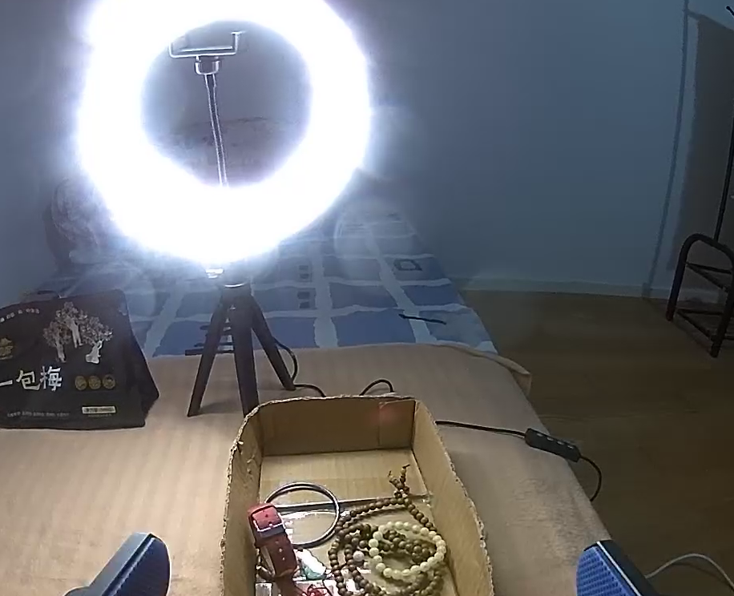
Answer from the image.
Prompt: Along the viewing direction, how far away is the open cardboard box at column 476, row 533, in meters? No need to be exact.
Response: 0.32 m

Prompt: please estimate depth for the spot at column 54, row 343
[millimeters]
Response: 501 mm

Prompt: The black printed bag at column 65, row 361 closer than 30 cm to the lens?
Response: no

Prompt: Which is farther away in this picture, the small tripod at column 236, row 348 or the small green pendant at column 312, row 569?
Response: the small tripod

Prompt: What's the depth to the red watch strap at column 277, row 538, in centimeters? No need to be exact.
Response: 32 cm

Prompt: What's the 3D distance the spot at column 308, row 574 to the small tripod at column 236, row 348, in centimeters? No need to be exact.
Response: 24 cm

